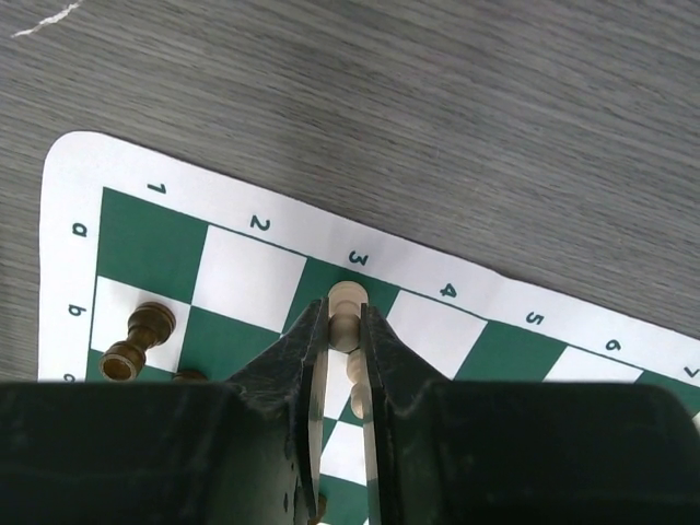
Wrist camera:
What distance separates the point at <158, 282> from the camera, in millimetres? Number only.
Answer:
163
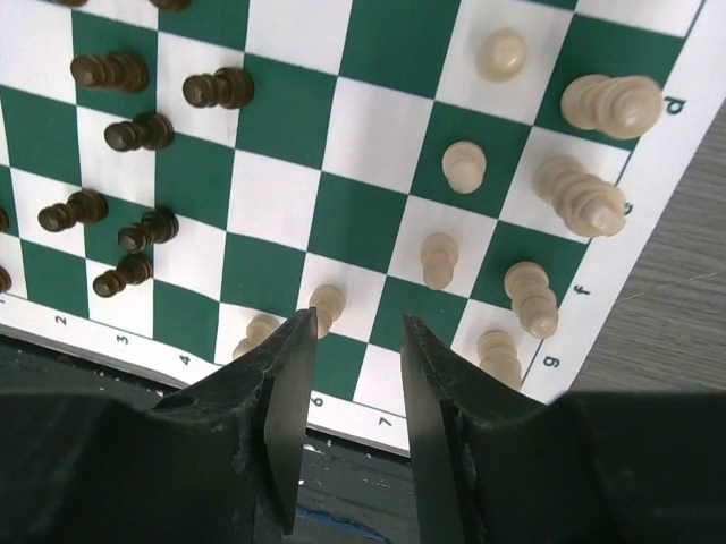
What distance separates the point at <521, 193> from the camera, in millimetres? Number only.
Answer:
171
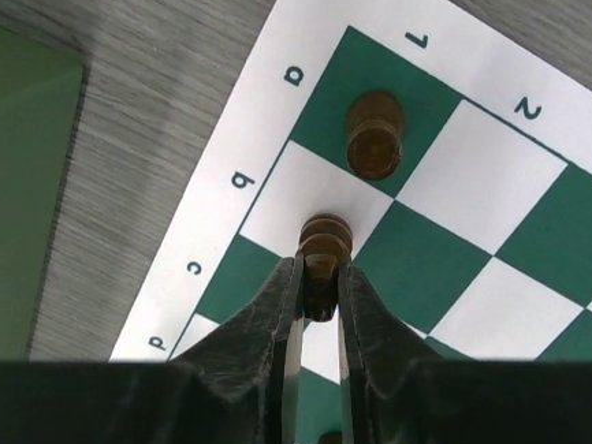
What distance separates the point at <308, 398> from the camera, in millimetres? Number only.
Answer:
203
